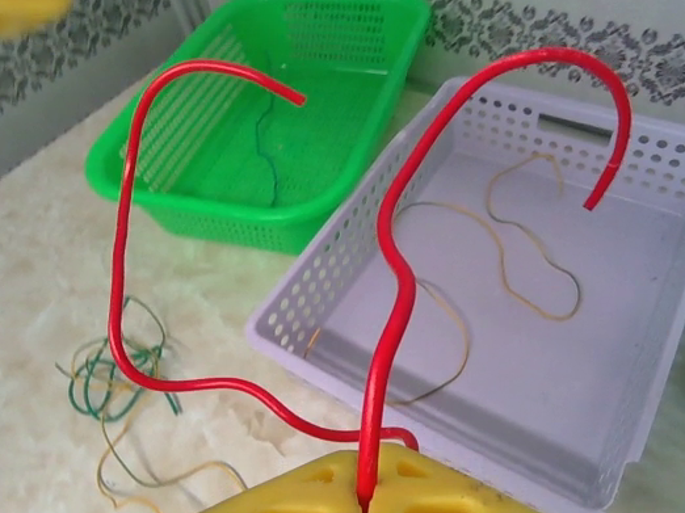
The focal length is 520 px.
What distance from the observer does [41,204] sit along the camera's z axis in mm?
619

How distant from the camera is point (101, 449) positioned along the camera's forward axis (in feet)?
1.335

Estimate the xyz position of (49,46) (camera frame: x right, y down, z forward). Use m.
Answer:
(-0.393, -0.281, 0.714)

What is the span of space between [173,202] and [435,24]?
1.261 ft

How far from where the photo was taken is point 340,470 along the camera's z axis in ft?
0.263

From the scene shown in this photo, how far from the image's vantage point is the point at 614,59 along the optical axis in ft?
1.683

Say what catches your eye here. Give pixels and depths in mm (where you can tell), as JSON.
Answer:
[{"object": "stiff red cable", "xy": [398, 266]}, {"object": "thin yellow cable", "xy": [504, 263]}, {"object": "green basket", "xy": [316, 158], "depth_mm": 586}, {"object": "lavender basket", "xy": [585, 354], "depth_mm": 389}]

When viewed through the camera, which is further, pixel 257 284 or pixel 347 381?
pixel 257 284

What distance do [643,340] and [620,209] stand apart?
0.142 metres

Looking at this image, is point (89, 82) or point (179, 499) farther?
point (89, 82)

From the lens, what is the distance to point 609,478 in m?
0.282

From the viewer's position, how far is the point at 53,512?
0.381 m

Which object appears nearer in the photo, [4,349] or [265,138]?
[4,349]

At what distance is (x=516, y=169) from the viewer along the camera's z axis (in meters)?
0.526

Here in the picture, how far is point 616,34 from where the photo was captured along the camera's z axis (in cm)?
49.7

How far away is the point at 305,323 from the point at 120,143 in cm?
26.7

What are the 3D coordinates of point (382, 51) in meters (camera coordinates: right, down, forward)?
(0.050, -0.255, 0.653)

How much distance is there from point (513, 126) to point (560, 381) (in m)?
0.252
